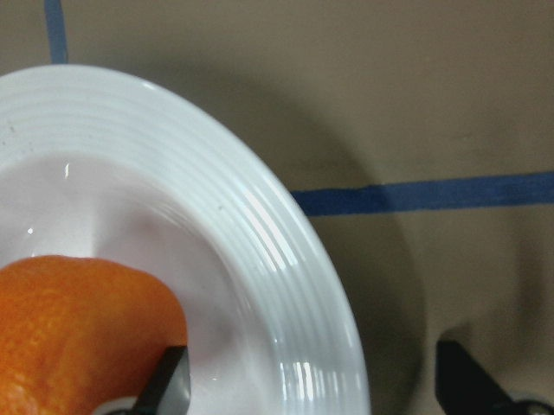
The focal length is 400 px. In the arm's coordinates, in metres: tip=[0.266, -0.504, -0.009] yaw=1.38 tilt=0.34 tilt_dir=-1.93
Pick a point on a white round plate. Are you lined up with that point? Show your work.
White round plate: pixel (118, 172)
Where the gripper would land: (308, 352)
Error right in the picture ~ -0.061 m
Error up in the picture ~ 0.072 m
Picture right, in the arm's axes = (cos(yaw), sin(yaw)) = (cos(1.38), sin(1.38)) = (0.190, 0.982)
Picture up, in the arm's axes = (-sin(yaw), cos(yaw)) = (-0.982, 0.190)
Move = error right * picture right + error up * picture up = -0.061 * (0.190, 0.982) + 0.072 * (-0.982, 0.190) = (-0.082, -0.046) m
Goal = tip + move = (0.266, -0.504) + (-0.082, -0.046) = (0.184, -0.550) m
Distance to move = sqrt((-0.082)**2 + (-0.046)**2) = 0.094 m
Lined up (within 0.02 m)? 0.094 >= 0.02, so no
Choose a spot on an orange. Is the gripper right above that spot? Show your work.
Orange: pixel (89, 324)
Where the gripper would land: (308, 352)
Error right in the picture ~ -0.049 m
Error up in the picture ~ 0.026 m
Picture right, in the arm's axes = (cos(yaw), sin(yaw)) = (cos(1.38), sin(1.38)) = (0.190, 0.982)
Picture up, in the arm's axes = (-sin(yaw), cos(yaw)) = (-0.982, 0.190)
Move = error right * picture right + error up * picture up = -0.049 * (0.190, 0.982) + 0.026 * (-0.982, 0.190) = (-0.035, -0.043) m
Goal = tip + move = (0.266, -0.504) + (-0.035, -0.043) = (0.231, -0.547) m
Distance to move = sqrt((-0.035)**2 + (-0.043)**2) = 0.055 m
Lined up (within 0.02 m)? 0.055 >= 0.02, so no
